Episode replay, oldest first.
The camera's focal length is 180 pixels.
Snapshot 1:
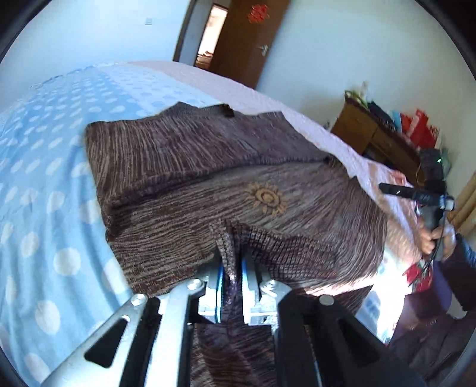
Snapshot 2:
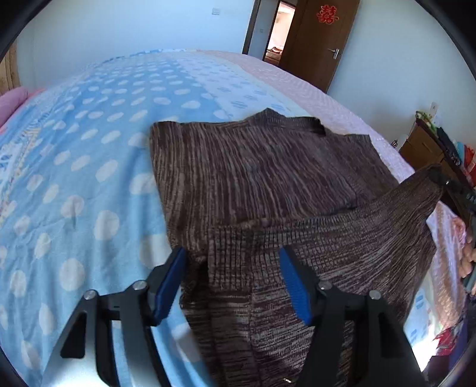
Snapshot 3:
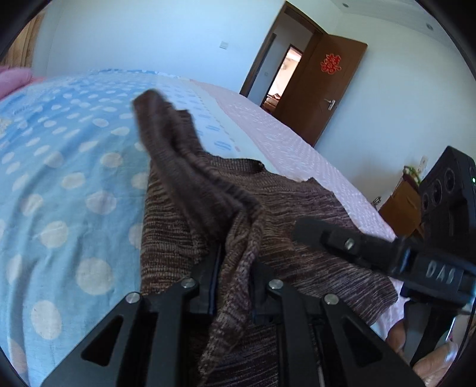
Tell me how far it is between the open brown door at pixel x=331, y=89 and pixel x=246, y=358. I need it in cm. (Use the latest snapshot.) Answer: 259.5
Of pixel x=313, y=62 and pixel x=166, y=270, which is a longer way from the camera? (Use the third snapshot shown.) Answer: pixel x=313, y=62
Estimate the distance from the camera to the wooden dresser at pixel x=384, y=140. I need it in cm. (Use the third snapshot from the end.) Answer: 102.0
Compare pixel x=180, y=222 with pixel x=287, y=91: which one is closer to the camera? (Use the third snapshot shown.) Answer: pixel x=180, y=222
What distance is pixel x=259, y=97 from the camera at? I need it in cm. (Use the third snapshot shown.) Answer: 379.1
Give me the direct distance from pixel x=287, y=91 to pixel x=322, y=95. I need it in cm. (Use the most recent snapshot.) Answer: 68.6
